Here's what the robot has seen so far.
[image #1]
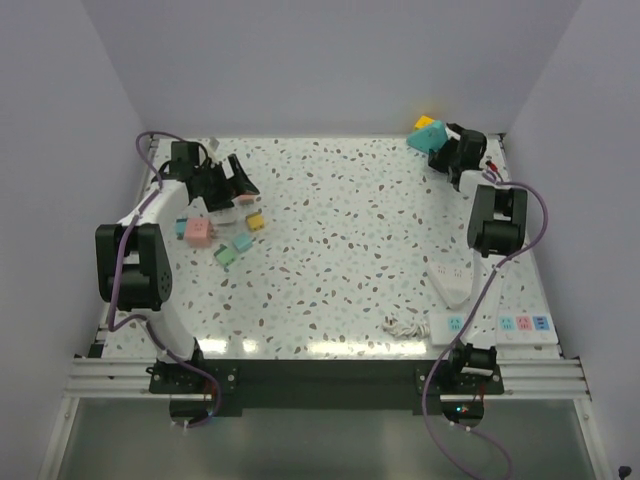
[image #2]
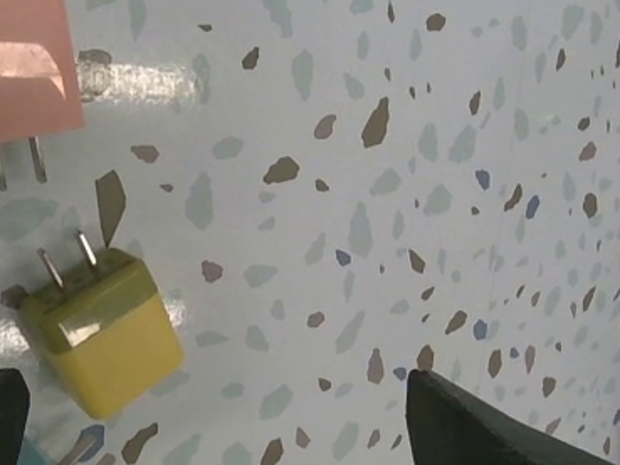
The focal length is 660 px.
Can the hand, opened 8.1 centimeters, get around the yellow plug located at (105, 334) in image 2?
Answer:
Yes.
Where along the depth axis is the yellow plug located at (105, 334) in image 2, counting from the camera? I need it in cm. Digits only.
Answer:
21.3
